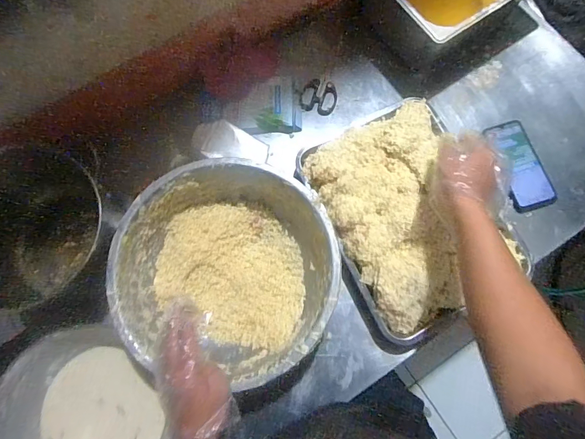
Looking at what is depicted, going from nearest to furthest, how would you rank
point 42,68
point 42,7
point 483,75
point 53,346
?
point 42,7, point 42,68, point 53,346, point 483,75

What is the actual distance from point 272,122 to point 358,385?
0.497 meters

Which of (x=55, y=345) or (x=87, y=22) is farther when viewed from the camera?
(x=55, y=345)

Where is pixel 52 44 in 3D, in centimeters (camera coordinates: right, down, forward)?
(-33.9, -24.8, 51.9)

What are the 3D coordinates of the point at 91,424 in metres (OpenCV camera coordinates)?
(-0.319, 0.324, 0.591)

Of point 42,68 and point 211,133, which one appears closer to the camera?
point 42,68

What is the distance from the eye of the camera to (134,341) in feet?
1.714

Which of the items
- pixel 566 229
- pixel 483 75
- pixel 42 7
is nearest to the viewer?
pixel 42 7

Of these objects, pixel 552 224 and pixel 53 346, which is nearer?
pixel 53 346

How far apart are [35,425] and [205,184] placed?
45.0 cm

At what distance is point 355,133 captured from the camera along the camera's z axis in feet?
2.127

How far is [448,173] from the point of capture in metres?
0.506

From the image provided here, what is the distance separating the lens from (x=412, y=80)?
30.26 inches

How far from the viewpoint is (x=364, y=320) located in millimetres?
647

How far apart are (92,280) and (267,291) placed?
0.967 ft

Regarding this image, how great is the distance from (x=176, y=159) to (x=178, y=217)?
14.9cm

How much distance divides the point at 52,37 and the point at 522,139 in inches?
31.48

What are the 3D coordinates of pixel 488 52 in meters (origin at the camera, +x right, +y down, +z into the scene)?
(0.401, -0.342, 0.760)

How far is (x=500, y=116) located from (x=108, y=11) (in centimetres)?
70.7

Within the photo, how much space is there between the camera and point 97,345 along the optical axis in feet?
2.085

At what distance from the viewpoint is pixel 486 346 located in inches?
16.67

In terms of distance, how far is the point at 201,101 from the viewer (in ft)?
2.381

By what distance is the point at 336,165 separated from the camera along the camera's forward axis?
0.635 metres
